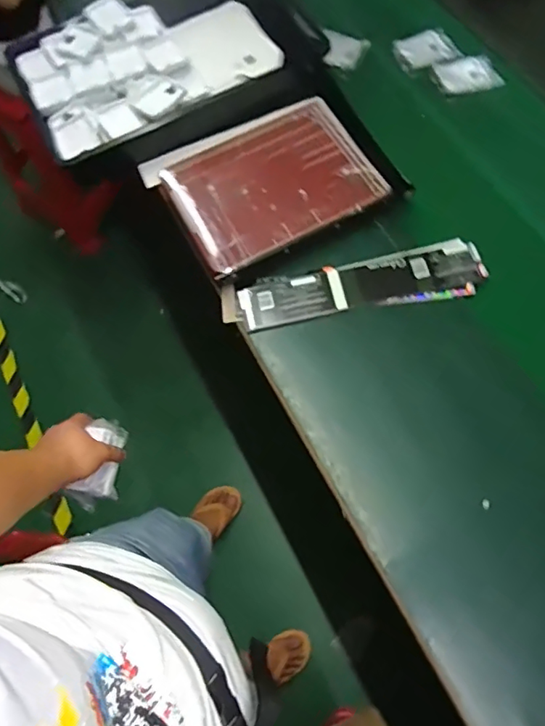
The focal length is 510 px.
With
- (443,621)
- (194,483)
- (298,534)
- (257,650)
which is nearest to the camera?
(443,621)

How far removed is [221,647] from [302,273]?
1.971 feet

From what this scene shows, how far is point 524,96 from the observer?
1.017 m

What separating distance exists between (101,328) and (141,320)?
0.142 m

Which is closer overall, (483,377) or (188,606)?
(188,606)

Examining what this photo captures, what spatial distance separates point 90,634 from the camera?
1.064ft

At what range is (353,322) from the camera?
100.2 centimetres

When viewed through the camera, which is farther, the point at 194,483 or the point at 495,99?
the point at 194,483

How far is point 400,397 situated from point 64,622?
2.629 ft

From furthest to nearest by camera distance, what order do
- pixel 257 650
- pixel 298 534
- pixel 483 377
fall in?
pixel 298 534, pixel 257 650, pixel 483 377

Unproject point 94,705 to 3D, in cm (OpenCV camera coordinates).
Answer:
(-9.1, 17.5, 25.2)

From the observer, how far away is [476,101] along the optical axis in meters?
1.025

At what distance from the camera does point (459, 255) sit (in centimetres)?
84.5

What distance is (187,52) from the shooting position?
1.072m

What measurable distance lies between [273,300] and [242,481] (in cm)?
90.3

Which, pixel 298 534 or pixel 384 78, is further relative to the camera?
pixel 298 534

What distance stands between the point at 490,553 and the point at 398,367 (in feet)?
1.260

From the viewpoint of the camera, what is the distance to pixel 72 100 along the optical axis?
101.9 centimetres

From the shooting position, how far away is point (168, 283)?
178.0 cm

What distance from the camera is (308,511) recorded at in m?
1.481

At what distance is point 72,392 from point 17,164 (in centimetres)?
89.4

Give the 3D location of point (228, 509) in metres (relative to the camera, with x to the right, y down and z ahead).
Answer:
(-0.124, 0.414, 1.422)

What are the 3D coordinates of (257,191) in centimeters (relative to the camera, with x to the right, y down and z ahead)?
(-2.3, -28.6, 89.2)
